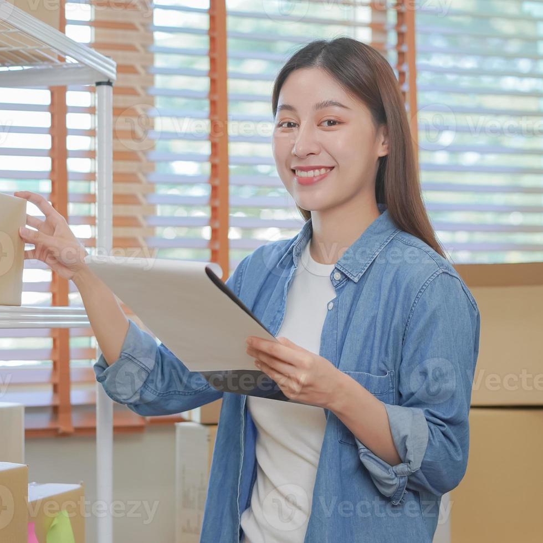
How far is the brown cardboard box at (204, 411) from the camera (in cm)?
191.5
